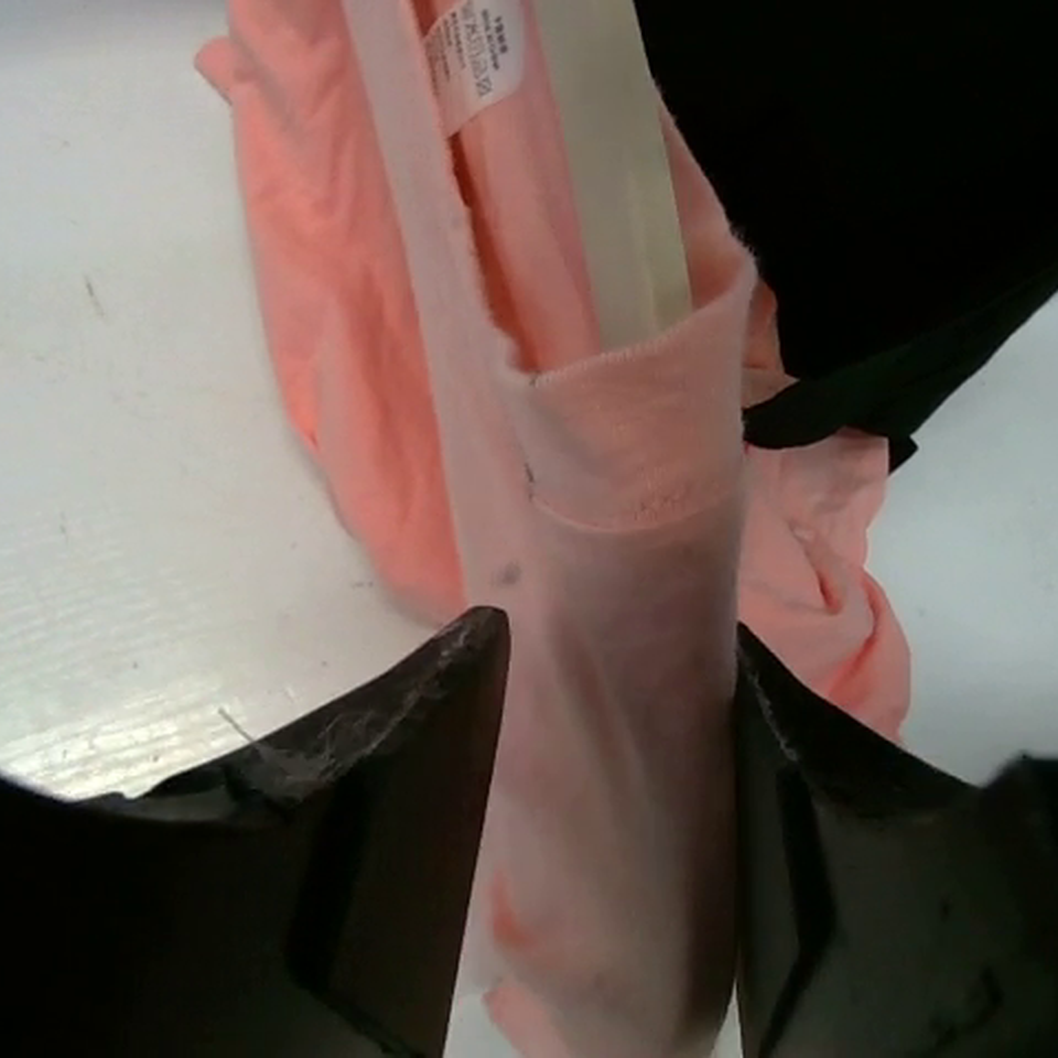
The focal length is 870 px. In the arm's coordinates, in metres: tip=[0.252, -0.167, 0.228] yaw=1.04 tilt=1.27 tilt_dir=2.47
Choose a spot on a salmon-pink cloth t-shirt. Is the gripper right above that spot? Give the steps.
Salmon-pink cloth t-shirt: at (534, 472)
Spot straight below the gripper: (599, 633)
Offset right in the picture ≈ -0.023 m
Offset up in the picture ≈ 0.012 m
Picture right, in the arm's axes = (cos(yaw), sin(yaw)) = (cos(1.04), sin(1.04)) = (0.506, 0.862)
Picture up, in the arm's axes = (-sin(yaw), cos(yaw)) = (-0.862, 0.506)
Move = offset right × picture right + offset up × picture up = -0.023 × (0.506, 0.862) + 0.012 × (-0.862, 0.506) = (-0.022, -0.014) m
New position = tip + move = (0.252, -0.167) + (-0.022, -0.014) = (0.230, -0.181) m
Length of the move = √((-0.022)² + (-0.014)²) = 0.026 m
Lined up (within 0.02 m)? 0.026 ≥ 0.02, so no
